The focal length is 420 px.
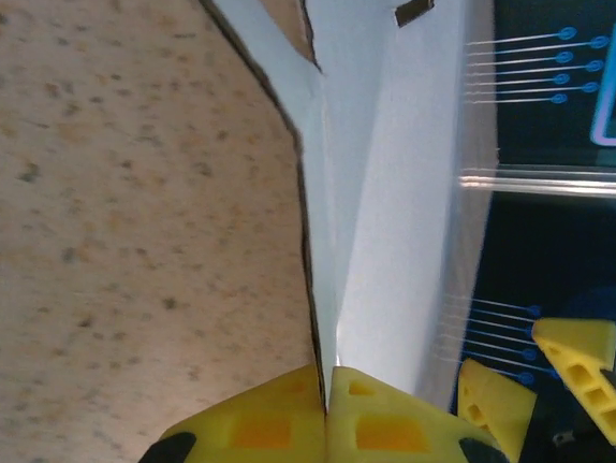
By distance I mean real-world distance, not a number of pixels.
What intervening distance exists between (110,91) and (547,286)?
0.73 m

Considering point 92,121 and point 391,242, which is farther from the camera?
point 391,242

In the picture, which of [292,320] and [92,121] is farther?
[292,320]

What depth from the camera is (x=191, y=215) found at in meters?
0.11

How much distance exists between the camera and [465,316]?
0.60m

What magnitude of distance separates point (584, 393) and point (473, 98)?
15.02 inches

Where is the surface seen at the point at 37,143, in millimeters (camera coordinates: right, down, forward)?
(-49, -16, 77)

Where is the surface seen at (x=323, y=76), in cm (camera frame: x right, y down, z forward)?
(0.6, -6.2, 16.9)

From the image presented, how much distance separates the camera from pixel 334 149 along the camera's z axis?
0.18 m

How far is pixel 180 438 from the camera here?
6.2 centimetres

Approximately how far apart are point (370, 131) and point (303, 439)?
0.18 meters

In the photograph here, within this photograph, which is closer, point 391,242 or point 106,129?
point 106,129

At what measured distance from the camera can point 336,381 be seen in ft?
0.27

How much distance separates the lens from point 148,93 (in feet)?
0.32

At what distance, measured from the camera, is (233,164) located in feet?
0.41

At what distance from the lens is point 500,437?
247 millimetres

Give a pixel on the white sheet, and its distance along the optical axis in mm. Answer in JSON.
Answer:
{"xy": [396, 197], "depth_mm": 270}

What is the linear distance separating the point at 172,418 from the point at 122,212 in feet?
0.19
